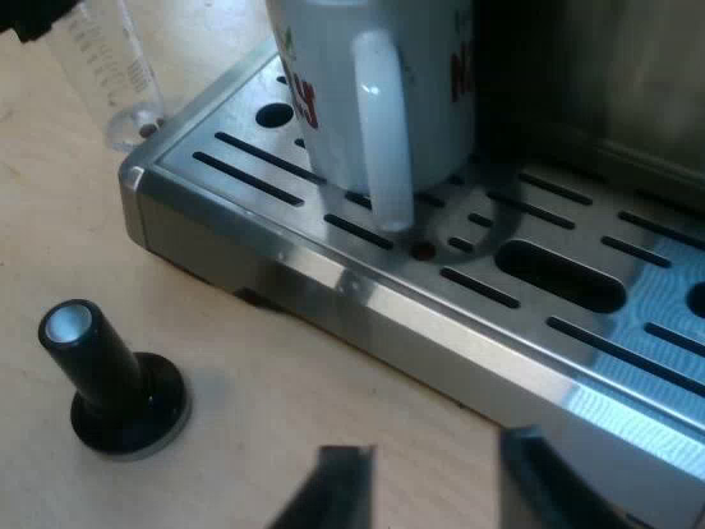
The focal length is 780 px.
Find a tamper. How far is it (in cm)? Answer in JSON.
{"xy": [129, 408], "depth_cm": 33.5}
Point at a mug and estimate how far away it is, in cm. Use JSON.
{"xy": [378, 70], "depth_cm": 26.8}
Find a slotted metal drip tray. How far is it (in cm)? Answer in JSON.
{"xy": [662, 307], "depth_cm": 30.3}
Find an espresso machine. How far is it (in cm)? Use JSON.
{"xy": [600, 286], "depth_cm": 31.6}
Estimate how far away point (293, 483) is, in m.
0.33
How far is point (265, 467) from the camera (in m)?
0.34
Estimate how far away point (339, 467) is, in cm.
10.2
